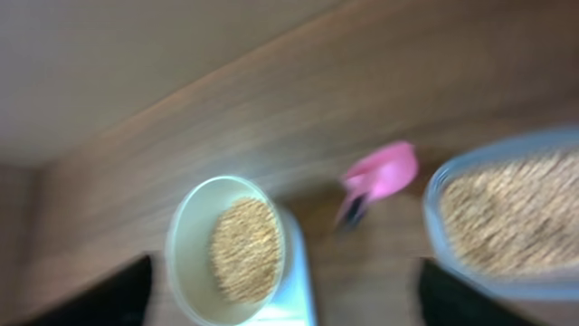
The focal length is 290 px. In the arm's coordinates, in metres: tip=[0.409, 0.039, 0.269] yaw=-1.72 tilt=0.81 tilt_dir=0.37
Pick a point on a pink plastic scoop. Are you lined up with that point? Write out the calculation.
Pink plastic scoop: at (384, 171)
Going straight down, the gripper lands at: (401, 248)
Gap right in the picture ≈ -0.005 m
Gap up in the picture ≈ 0.082 m
Picture right, in the arm's axes = (cos(yaw), sin(yaw)) = (cos(-1.72), sin(-1.72)) = (-0.149, -0.989)
Picture up, in the arm's axes = (-sin(yaw), cos(yaw)) = (0.989, -0.149)
Move = gap right · picture right + gap up · picture up = -0.005 · (-0.149, -0.989) + 0.082 · (0.989, -0.149) = (0.082, -0.007) m
Target = tip + move = (0.409, 0.039) + (0.082, -0.007) = (0.491, 0.032) m
Length of the move = √(0.082² + (-0.007)²) = 0.082 m
Lined up (within 0.02 m)? 0.082 ≥ 0.02, so no
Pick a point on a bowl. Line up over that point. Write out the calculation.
Bowl: at (205, 306)
Going straight down, the gripper lands at: (401, 248)
Gap right in the picture ≈ -0.218 m
Gap up in the picture ≈ -0.071 m
Picture right, in the arm's axes = (cos(yaw), sin(yaw)) = (cos(-1.72), sin(-1.72)) = (-0.149, -0.989)
Picture up, in the arm's axes = (-sin(yaw), cos(yaw)) = (0.989, -0.149)
Move = gap right · picture right + gap up · picture up = -0.218 · (-0.149, -0.989) + (-0.071) · (0.989, -0.149) = (-0.038, 0.226) m
Target = tip + move = (0.409, 0.039) + (-0.038, 0.226) = (0.371, 0.265) m
Length of the move = √((-0.038)² + 0.226²) = 0.229 m
Lined up to begin with (within 0.02 m)? 0.229 ≥ 0.02, so no
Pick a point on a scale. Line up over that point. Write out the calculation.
Scale: at (290, 309)
Going straight down, the gripper lands at: (401, 248)
Gap right in the picture ≈ -0.132 m
Gap up in the picture ≈ -0.075 m
Picture right, in the arm's axes = (cos(yaw), sin(yaw)) = (cos(-1.72), sin(-1.72)) = (-0.149, -0.989)
Picture up, in the arm's axes = (-sin(yaw), cos(yaw)) = (0.989, -0.149)
Move = gap right · picture right + gap up · picture up = -0.132 · (-0.149, -0.989) + (-0.075) · (0.989, -0.149) = (-0.055, 0.142) m
Target = tip + move = (0.409, 0.039) + (-0.055, 0.142) = (0.354, 0.181) m
Length of the move = √((-0.055)² + 0.142²) = 0.152 m
Lined up to begin with (within 0.02 m)? 0.152 ≥ 0.02, so no
